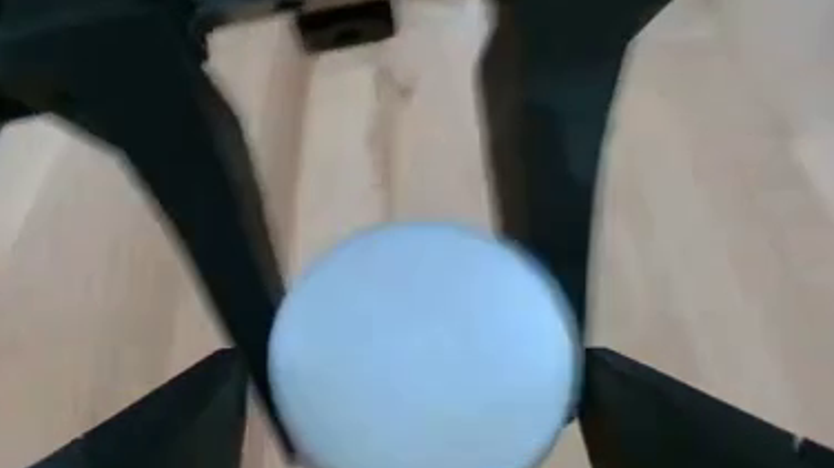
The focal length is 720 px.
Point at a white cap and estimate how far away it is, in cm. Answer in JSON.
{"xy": [422, 347], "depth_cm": 10.5}
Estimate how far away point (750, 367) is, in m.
0.26
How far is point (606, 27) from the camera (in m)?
0.11
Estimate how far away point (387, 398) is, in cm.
10.2
